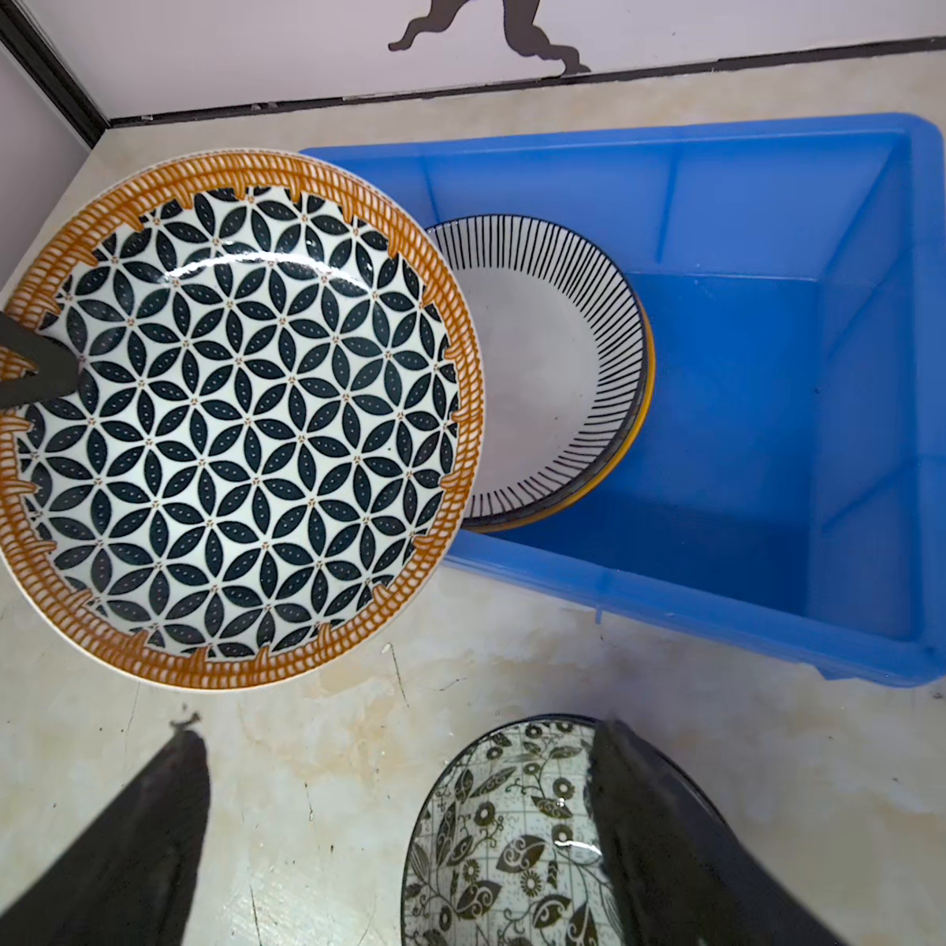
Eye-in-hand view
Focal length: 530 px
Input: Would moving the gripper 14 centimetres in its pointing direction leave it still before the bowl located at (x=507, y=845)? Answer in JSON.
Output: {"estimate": false}
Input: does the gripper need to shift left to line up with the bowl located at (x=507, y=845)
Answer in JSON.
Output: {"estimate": false}
